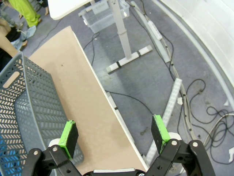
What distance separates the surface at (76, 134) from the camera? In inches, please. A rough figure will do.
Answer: 5 in
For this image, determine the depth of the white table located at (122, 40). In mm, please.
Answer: 941 mm
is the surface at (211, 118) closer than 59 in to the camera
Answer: yes
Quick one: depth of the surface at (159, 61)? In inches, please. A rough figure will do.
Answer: 48 in
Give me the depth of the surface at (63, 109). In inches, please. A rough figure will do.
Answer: 13 in
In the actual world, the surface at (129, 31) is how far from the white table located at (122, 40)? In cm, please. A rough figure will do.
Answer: 53 cm
